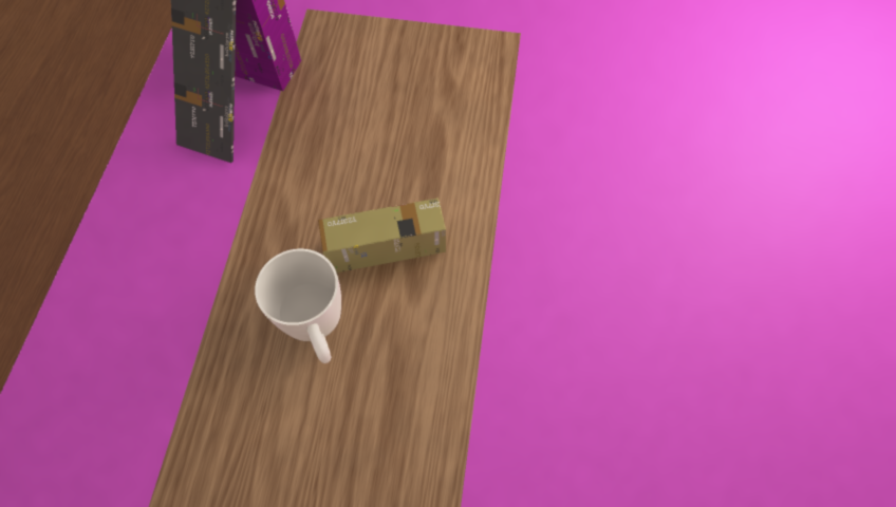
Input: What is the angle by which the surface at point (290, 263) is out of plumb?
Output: 4 degrees
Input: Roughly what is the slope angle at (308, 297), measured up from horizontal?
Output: 0 degrees
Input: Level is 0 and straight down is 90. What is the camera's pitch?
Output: 65 degrees
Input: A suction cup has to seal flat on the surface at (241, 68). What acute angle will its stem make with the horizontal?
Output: 0 degrees
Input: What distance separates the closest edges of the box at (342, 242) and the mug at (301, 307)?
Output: 8 millimeters
